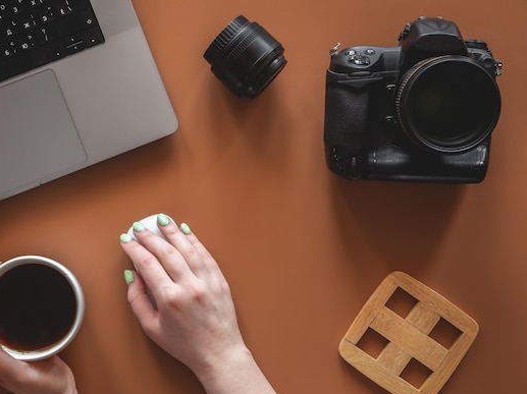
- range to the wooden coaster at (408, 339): 0.786 m
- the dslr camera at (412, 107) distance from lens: 0.709 m
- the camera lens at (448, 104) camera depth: 0.720 m
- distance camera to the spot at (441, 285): 0.793 m
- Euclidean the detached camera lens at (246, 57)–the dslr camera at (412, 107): 0.150 m
